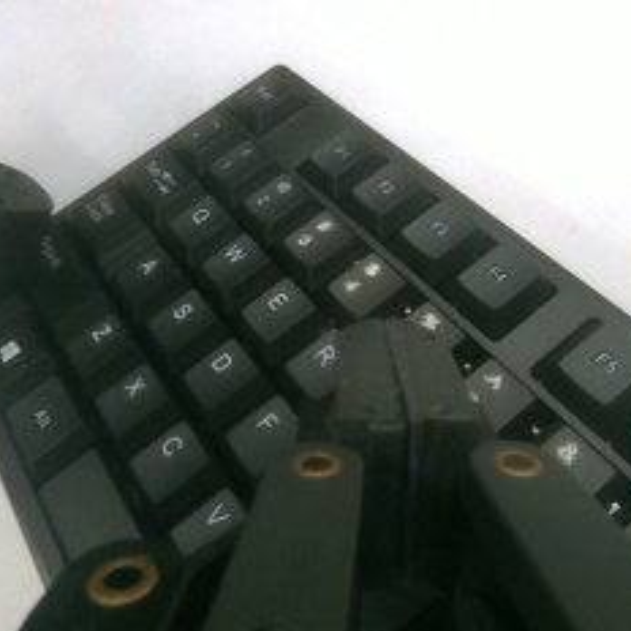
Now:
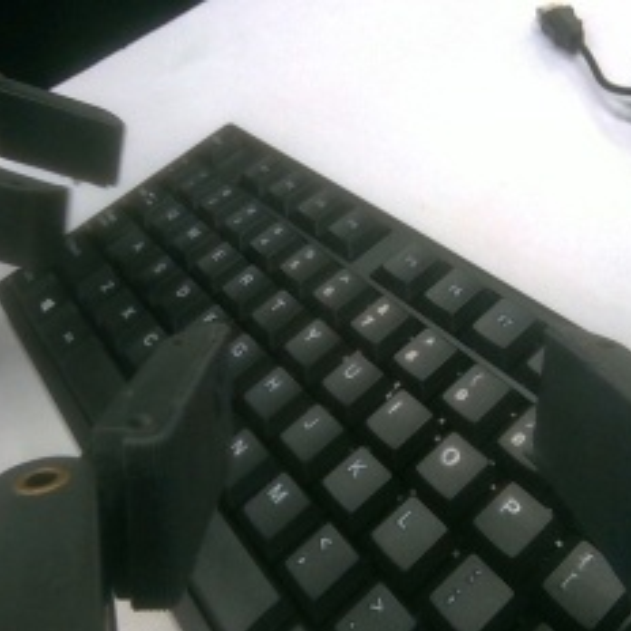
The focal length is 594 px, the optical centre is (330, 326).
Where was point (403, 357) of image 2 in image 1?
hidden
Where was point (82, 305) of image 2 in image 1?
[63, 361]
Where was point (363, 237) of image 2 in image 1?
[515, 301]
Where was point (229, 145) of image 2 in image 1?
[283, 103]
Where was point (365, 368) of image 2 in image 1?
hidden
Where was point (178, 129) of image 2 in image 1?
[196, 58]
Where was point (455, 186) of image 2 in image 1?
[621, 197]
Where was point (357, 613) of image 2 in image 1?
out of view
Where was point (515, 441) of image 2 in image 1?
out of view
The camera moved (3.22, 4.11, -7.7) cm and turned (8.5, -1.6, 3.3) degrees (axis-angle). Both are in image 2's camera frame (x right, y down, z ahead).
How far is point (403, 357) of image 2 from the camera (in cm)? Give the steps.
In image 1: hidden, so can't triangulate
Depth ~ 16.6 cm
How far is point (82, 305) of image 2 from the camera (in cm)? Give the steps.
In image 1: (63, 361)
Lens distortion: small
Corrected for the turn = (63, 361) rotated by (-8.5, 1.6, -3.3) degrees = (82, 465)
Disparity in y = 465 - 305 = 160 px
Pixels from centre = 465 - 326 = 139 px
Depth = (focal length * move down - pixels from centre * move ahead) / disparity = (594 * 4.11 - 139 * (-7.7)) / 160 = (2441.34 - (-1070.3)) / 160 = 3511.64 / 160 = 21.9 cm
